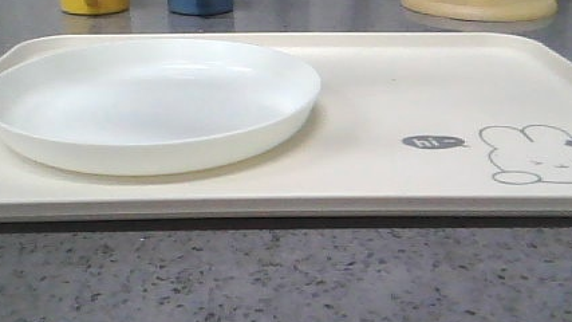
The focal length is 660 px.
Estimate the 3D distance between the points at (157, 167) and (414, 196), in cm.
11.3
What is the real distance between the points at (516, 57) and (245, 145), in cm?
27.7
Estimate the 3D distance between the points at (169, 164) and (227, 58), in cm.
16.9
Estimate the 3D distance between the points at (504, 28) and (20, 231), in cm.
49.7
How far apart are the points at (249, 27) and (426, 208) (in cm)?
56.2
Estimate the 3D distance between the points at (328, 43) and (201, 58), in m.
0.106
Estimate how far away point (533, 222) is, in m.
0.272
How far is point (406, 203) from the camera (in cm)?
26.0
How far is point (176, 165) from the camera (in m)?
0.295
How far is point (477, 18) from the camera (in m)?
0.614
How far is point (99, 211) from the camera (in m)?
0.260
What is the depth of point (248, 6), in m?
0.776
